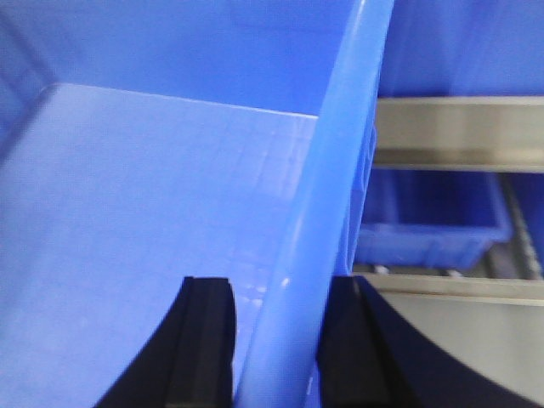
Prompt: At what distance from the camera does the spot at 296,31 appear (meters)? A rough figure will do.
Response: ~0.27 meters

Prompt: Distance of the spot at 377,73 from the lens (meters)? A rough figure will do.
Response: ~0.19 meters

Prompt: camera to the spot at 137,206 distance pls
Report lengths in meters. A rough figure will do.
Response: ~0.32 meters

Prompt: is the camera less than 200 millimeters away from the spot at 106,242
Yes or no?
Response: no

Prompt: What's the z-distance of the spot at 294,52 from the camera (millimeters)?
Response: ~288 millimeters

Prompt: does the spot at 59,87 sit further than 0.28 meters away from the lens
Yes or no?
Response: yes

